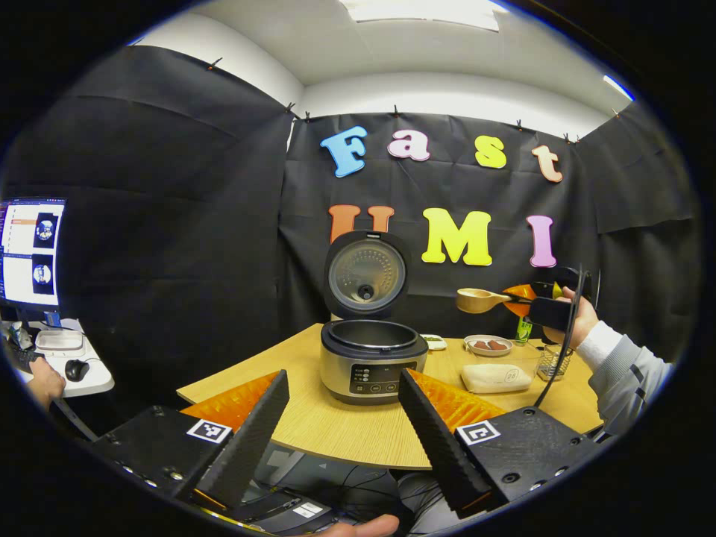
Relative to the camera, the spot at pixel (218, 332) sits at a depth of 88.5 centimeters.
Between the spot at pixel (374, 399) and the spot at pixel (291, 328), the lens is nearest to the spot at pixel (374, 399).
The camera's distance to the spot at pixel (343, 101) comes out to 122.9 centimeters.
